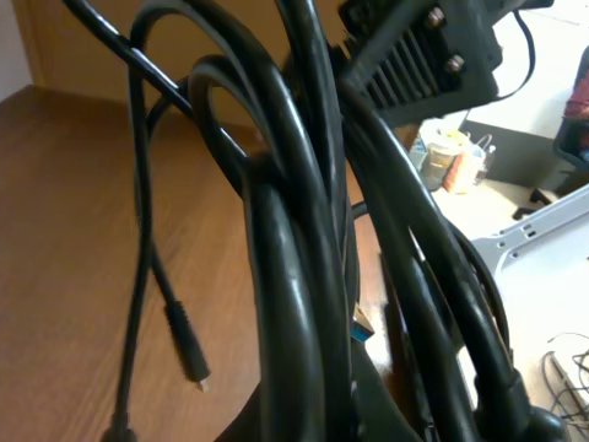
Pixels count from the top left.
[request] depth of point <479, 144>
A: 986 millimetres B: 2554 millimetres C: 1587 millimetres D: 613 millimetres
[reply] B
[request] In terms of distance from the camera, does point <556, 165> exceed point <48, 226>?
A: Yes B: No
[reply] A
[request] Is point <395, 367> less than 300 millimetres away from where the picture was taken?
A: No B: Yes
[reply] A
[request] Depth check: is point <395, 116> in front of point <522, 170> from the camera's point of view?
A: Yes B: No
[reply] A
[request] At what distance from the camera does point <92, 382> appear?
A: 778 millimetres B: 432 millimetres C: 133 millimetres D: 240 millimetres
[reply] B
